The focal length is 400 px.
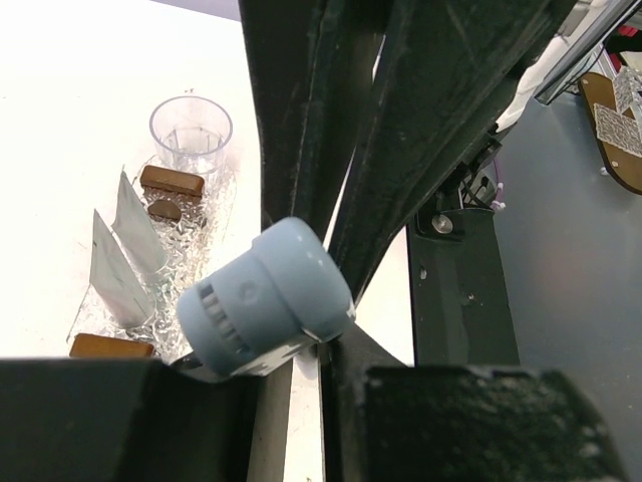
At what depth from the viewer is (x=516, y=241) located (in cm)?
56.3

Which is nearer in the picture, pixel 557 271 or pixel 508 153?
pixel 557 271

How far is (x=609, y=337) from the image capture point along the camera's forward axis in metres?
0.521

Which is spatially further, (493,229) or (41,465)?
(493,229)

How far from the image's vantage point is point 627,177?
0.674 m

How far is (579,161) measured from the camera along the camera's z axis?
0.687 m

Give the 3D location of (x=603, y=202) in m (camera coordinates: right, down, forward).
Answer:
(0.474, -0.072, 0.649)

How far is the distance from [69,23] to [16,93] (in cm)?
15.0

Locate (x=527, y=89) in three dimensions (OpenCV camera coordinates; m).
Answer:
(0.211, -0.157, 0.395)

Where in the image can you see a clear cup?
(192, 132)

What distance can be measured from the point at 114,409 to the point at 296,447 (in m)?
0.389

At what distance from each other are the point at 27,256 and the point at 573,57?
2.845ft

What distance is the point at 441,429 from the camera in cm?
3.0

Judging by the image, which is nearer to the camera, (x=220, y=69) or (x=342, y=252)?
(x=342, y=252)

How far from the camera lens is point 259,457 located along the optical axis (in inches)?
2.78

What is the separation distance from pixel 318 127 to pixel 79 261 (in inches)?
16.69

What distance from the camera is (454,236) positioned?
1.751 feet

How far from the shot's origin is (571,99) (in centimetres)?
77.4
